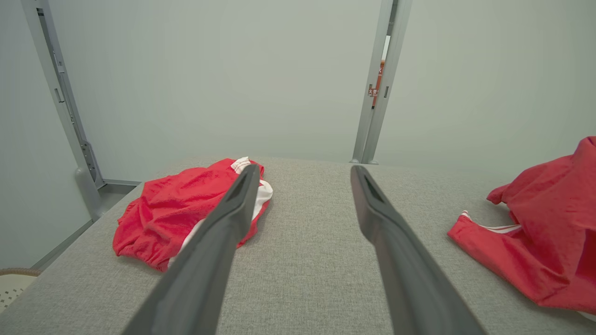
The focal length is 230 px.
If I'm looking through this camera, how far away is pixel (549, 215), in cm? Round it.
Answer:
24 cm
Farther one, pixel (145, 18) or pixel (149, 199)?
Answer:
pixel (145, 18)
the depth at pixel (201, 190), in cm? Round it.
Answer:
28 cm
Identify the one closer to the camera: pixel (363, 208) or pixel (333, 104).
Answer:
pixel (363, 208)
